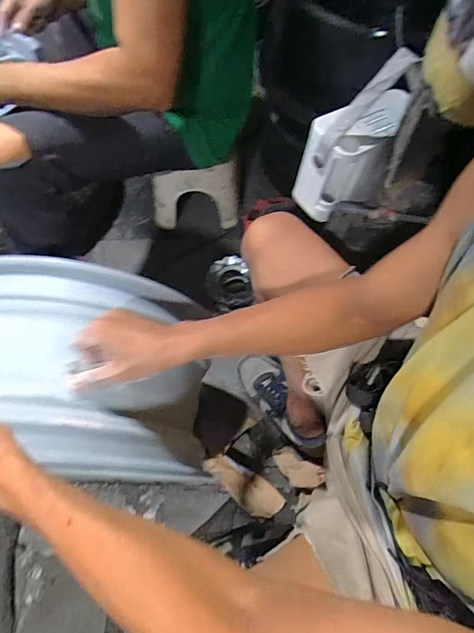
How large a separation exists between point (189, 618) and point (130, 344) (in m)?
0.244

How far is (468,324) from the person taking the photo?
0.864 ft

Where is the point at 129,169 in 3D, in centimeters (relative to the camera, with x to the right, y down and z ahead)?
(-20.7, -28.1, 72.4)

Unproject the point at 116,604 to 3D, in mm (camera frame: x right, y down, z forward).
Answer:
(-86, 206, 271)

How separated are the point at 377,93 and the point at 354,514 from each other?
1.832 feet

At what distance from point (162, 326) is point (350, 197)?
1.430 ft

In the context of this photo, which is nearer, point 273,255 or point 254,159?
point 273,255

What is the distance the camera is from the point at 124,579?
0.276 meters

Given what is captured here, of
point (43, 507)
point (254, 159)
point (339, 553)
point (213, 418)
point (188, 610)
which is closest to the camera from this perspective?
point (188, 610)

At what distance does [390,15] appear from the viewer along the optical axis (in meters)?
0.664

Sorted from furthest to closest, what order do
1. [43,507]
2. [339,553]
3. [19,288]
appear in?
[19,288], [339,553], [43,507]

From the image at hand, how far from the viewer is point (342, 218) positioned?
26.58 inches

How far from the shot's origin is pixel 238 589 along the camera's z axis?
0.889 feet

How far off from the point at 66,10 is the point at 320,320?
820 mm

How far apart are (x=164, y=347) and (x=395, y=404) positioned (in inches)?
9.55

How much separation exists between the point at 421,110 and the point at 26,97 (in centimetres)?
57.3

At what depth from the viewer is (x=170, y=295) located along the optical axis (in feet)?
1.739

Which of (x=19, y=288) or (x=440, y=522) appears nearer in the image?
(x=440, y=522)

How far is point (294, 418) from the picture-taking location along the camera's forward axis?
71.4cm

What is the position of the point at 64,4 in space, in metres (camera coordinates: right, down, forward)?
(-0.337, -0.608, 0.736)

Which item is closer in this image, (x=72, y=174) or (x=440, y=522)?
(x=440, y=522)

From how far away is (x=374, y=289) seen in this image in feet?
1.288

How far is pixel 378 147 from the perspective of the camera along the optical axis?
22.78 inches
